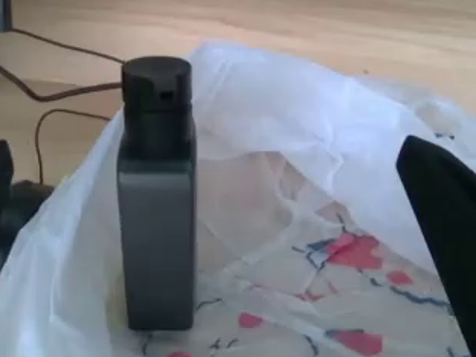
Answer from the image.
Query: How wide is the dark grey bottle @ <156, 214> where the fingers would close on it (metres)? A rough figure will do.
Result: Around 0.04 m.
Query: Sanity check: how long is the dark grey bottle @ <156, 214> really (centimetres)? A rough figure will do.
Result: Around 14 cm.
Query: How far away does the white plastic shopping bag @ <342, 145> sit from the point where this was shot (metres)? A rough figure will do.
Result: Around 0.36 m.
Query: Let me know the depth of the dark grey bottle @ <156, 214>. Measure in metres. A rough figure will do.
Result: Around 0.23 m.
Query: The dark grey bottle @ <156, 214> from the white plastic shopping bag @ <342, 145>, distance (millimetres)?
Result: Around 184 mm.
